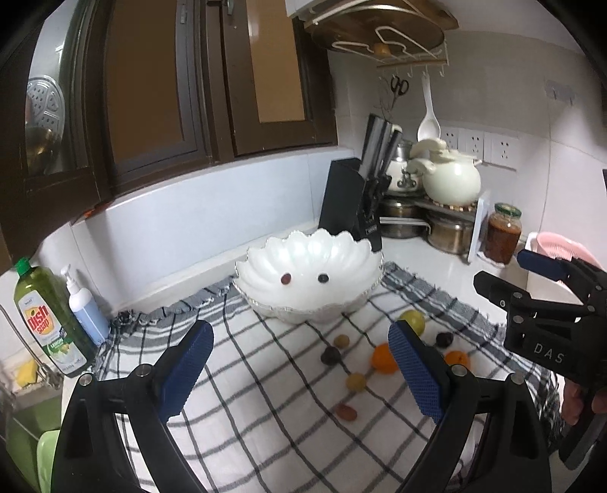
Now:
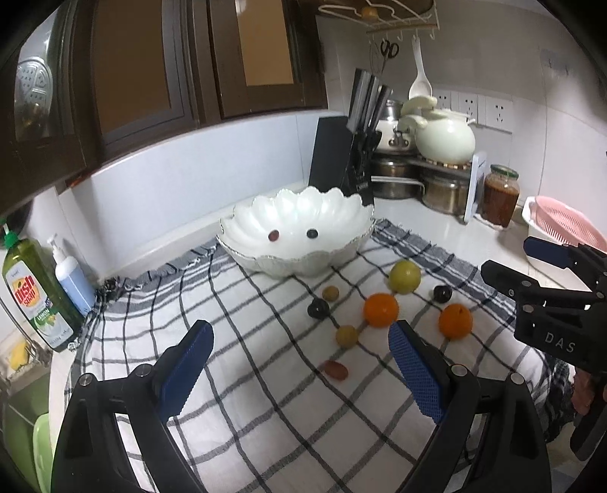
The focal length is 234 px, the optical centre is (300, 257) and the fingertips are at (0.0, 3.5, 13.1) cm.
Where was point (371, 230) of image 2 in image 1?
[380, 278]
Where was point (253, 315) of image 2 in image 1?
[269, 359]
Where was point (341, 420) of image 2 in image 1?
[350, 455]
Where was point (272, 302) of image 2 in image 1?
[287, 347]
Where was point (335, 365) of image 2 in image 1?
[345, 408]
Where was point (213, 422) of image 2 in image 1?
[234, 457]
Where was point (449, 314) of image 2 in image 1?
[450, 359]
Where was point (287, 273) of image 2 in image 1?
[301, 321]
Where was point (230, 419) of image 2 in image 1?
[251, 455]
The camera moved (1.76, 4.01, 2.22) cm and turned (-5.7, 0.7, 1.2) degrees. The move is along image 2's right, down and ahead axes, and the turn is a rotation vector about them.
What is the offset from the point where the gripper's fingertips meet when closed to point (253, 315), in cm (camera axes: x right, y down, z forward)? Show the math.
Match in image 1: (269, 359)
Lens distortion: too large to triangulate
Depth ≈ 31.6 cm
Right of the camera ≈ -6.6 cm
Down from the camera ≈ 8.1 cm
Offset = (right, down, depth) - fingertips = (-6.6, 8.1, 31.6) - (0.0, 3.5, 13.1) = (-6.6, 4.6, 18.5) cm
Between the fingers? no
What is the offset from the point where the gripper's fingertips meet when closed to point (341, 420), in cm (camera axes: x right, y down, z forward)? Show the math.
Match in image 1: (350, 455)
Lens distortion: too large to triangulate
Depth ≈ 18.3 cm
Right of the camera ≈ 4.0 cm
Down from the camera ≈ 15.8 cm
Offset = (right, down, depth) - fingertips = (4.0, 15.8, 18.3) - (0.0, 3.5, 13.1) = (4.0, 12.3, 5.2) cm
Between the fingers? no
